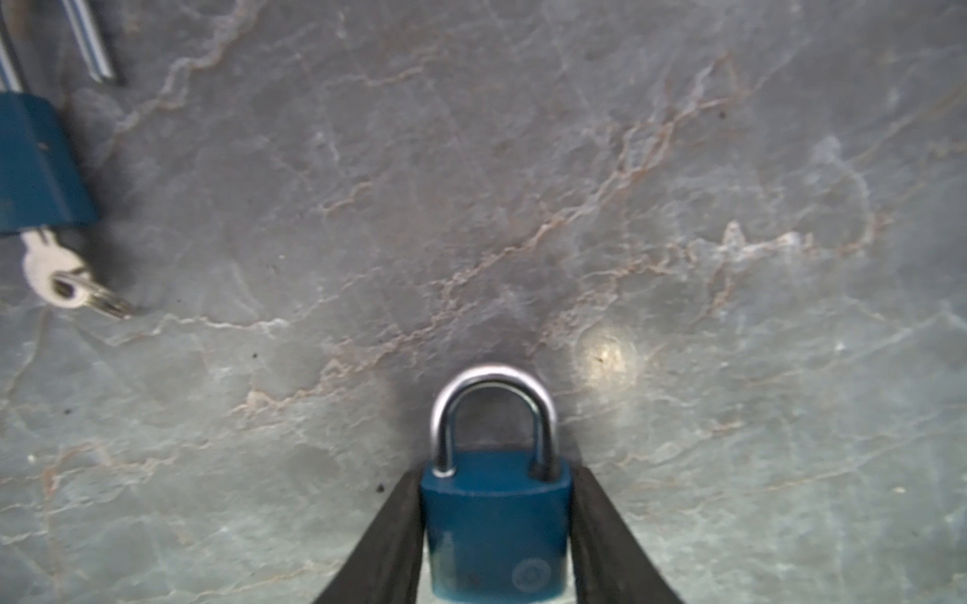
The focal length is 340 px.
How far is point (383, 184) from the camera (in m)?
0.077
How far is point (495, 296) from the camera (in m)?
0.084
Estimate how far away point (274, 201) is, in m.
0.078
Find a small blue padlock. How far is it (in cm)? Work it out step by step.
Location: (495, 496)
Endpoints: (420, 483), (571, 483)
Span in the image = 571 - 420 = 151 px
True span ≈ 3.7 cm
Distance = focal length * true span / span in the image = 340 * 3.7 / 151 = 8.3 cm
